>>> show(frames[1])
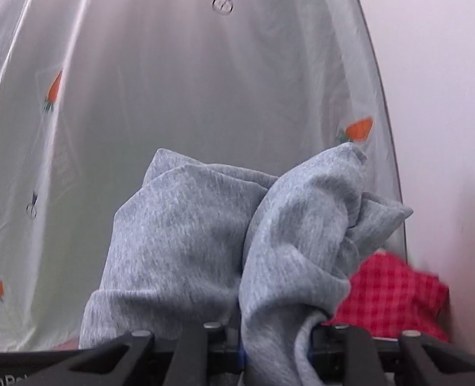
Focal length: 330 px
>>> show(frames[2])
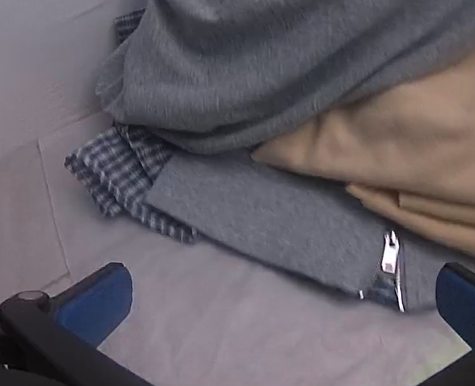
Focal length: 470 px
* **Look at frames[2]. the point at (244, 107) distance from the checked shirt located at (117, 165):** 11 cm.
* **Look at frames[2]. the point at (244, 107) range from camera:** 32 cm.
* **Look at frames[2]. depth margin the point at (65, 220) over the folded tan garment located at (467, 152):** 10 cm.
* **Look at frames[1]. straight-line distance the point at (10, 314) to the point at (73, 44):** 64 cm.
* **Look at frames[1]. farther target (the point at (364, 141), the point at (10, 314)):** The point at (10, 314).
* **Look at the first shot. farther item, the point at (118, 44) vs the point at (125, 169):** The point at (125, 169).
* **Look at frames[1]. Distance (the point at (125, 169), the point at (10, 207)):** 27 cm.
